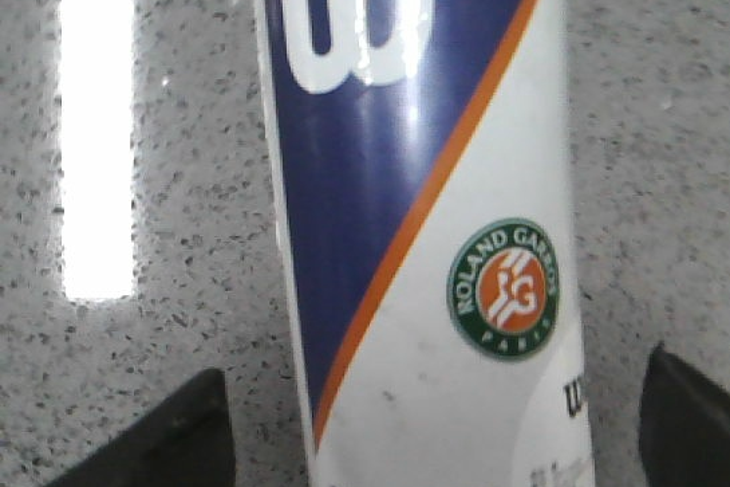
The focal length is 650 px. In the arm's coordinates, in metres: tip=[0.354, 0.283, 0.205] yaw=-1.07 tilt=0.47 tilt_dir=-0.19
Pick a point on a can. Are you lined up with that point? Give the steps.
Can: pixel (462, 420)
Where the gripper would land: (437, 409)
Offset right in the picture ≈ -0.005 m (measured in the arm's xy plane; from this camera angle, the point appears right of the landing spot)
Offset up in the picture ≈ 0.005 m
Picture right, in the arm's axes = (cos(yaw), sin(yaw)) = (cos(-1.07), sin(-1.07)) = (0.480, -0.877)
Picture up, in the arm's axes = (-sin(yaw), cos(yaw)) = (0.877, 0.480)
Move = offset right · picture right + offset up · picture up = -0.005 · (0.480, -0.877) + 0.005 · (0.877, 0.480) = (0.002, 0.007) m
Goal = tip + move = (0.354, 0.283) + (0.002, 0.007) = (0.356, 0.290) m
Length of the move = √(0.002² + 0.007²) = 0.007 m
Lined up (within 0.02 m)? 0.007 < 0.02, so yes
